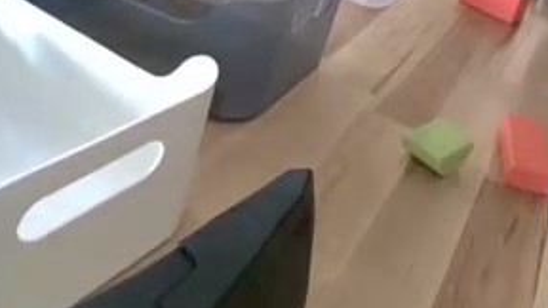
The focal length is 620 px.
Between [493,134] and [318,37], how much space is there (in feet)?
0.446

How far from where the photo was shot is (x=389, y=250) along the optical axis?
0.308 m

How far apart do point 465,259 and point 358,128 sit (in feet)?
0.380

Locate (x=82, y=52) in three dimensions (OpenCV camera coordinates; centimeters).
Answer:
(-9.1, -5.0, 31.6)

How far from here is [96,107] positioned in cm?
32.9

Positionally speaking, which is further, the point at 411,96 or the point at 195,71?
the point at 411,96

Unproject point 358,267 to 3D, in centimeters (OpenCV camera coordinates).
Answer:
(4.1, 5.4, 29.7)

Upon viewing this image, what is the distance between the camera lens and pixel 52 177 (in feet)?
0.671

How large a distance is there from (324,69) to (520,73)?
170 mm

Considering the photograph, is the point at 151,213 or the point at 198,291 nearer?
the point at 198,291

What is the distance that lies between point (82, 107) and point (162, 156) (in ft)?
0.346

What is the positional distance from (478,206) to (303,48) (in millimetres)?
147

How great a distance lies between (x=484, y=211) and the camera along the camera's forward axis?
338 millimetres

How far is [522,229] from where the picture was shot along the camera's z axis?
33.0 centimetres

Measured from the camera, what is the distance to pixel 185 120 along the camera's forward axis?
0.247 m

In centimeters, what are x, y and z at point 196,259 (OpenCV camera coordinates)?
(-0.8, 1.2, 7.6)

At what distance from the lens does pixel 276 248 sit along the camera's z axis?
0.083 metres

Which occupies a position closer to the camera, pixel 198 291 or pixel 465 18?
pixel 198 291

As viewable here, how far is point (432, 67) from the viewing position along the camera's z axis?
466 mm

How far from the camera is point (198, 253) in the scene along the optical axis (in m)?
0.077

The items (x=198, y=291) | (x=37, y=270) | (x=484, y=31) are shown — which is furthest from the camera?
(x=484, y=31)

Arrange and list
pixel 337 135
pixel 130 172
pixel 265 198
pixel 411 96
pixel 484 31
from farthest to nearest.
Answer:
pixel 484 31 > pixel 411 96 > pixel 337 135 > pixel 130 172 > pixel 265 198
